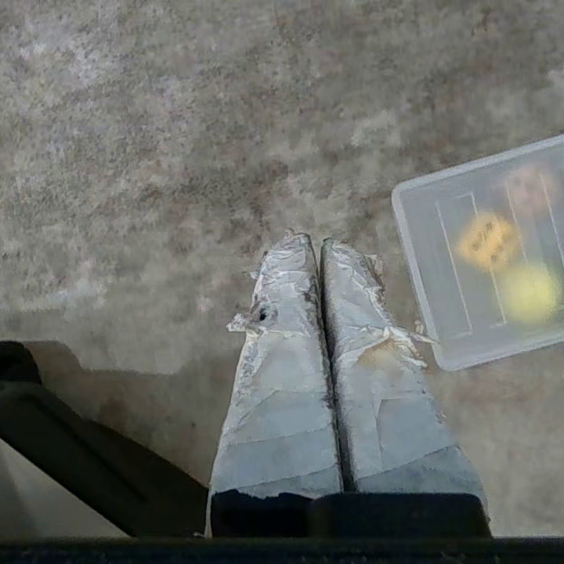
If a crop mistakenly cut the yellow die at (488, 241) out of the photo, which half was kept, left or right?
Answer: left
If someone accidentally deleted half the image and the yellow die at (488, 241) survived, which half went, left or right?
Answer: left
